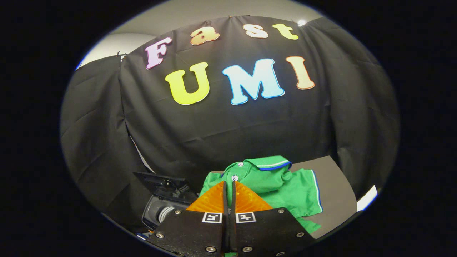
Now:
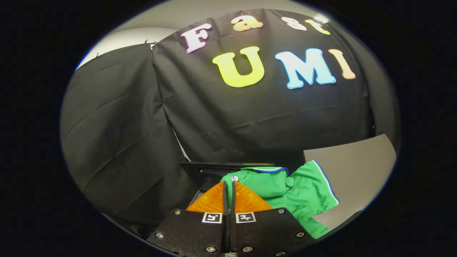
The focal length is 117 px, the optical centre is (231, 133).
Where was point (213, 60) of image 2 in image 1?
[166, 78]
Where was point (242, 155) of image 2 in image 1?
[194, 166]
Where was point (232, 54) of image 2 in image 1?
[183, 71]
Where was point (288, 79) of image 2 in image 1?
[232, 95]
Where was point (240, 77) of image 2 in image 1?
[187, 95]
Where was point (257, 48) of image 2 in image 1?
[205, 64]
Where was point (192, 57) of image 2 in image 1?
[150, 73]
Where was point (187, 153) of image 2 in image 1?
[148, 163]
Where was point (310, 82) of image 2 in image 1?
[255, 97]
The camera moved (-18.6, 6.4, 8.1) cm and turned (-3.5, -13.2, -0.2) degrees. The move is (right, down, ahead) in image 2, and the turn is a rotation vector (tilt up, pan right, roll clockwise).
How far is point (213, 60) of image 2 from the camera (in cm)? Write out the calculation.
Match in image 1: (166, 78)
Lens distortion: too large to triangulate
Depth by eye ≈ 64.1 cm
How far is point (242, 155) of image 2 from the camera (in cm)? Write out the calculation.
Match in image 1: (194, 166)
Lens distortion: too large to triangulate
Depth by eye ≈ 88.7 cm
